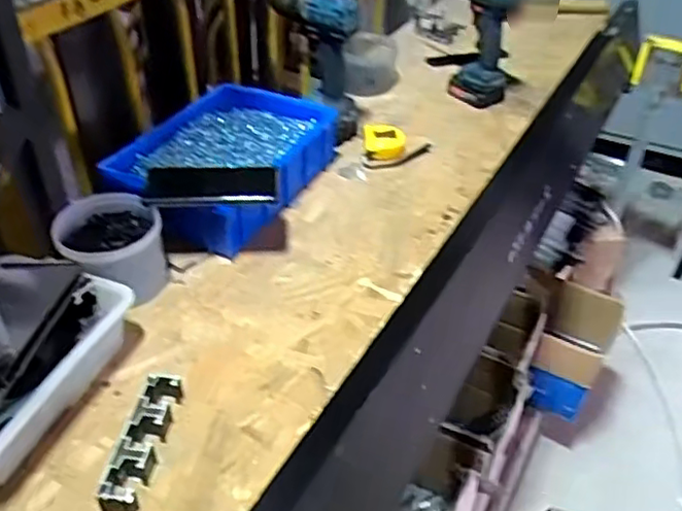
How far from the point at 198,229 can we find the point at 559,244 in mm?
981

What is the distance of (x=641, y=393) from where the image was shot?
6.017 ft

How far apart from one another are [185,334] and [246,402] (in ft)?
0.39

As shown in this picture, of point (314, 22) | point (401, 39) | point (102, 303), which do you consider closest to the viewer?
point (102, 303)

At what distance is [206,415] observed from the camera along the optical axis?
657 millimetres

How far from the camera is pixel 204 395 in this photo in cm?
67.8

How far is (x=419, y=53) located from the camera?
4.419 ft

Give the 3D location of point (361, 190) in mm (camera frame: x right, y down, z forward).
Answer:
(29, -96, 965)

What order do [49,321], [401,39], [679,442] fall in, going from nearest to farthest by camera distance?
[49,321]
[401,39]
[679,442]

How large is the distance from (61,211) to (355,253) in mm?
358

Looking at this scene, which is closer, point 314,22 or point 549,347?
point 314,22

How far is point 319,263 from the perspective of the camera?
84.1 centimetres

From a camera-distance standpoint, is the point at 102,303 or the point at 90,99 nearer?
the point at 102,303

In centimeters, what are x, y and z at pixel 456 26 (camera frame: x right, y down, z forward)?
(25.6, -50.5, 145.6)

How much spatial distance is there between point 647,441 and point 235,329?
1386mm

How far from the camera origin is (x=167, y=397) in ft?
2.17

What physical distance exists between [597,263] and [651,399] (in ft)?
1.45

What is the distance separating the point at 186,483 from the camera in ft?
1.96

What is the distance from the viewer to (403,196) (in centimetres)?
95.1

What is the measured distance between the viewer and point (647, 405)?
5.920ft

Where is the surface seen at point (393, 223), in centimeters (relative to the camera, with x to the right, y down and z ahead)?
(7.1, -4.5, 90.7)

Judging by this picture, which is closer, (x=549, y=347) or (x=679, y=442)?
(x=549, y=347)

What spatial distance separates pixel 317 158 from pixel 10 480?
0.57 metres
